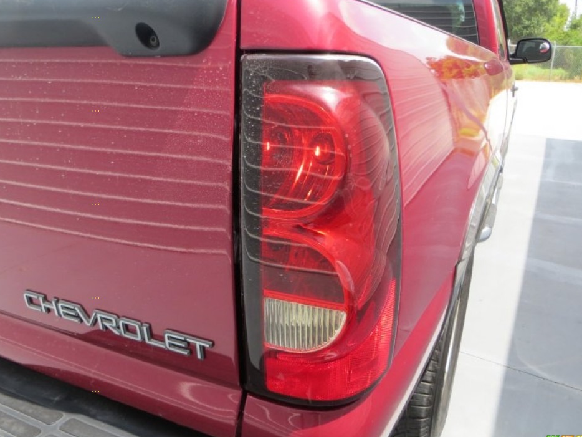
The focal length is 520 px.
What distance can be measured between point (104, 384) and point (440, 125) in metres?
1.09

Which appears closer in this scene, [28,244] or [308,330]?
[308,330]

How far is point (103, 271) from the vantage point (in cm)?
117

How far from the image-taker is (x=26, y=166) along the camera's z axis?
1.20 m

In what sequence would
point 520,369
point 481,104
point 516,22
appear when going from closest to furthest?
point 481,104 → point 520,369 → point 516,22

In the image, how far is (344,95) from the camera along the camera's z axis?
0.90 metres

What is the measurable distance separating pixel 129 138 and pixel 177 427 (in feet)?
2.21

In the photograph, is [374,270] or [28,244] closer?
[374,270]

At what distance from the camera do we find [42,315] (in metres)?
1.33

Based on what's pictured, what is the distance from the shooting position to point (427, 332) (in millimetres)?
1407

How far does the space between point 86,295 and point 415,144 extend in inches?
33.0

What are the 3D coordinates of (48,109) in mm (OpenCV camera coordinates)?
(-524, -236, 1123)

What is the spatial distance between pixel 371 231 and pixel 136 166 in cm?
48

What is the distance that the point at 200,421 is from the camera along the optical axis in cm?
114

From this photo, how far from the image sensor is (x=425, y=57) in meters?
1.29

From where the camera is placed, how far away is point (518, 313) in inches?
121

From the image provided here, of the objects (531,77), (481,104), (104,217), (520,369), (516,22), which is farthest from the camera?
(516,22)

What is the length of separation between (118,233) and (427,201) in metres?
0.73

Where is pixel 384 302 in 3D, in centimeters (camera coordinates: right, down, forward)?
(19, 17, 104)

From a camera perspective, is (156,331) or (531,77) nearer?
(156,331)

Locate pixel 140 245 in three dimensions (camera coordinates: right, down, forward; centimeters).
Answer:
(-32, 6, 109)

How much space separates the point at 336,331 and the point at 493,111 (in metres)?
1.99

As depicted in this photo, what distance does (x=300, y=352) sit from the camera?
102 centimetres
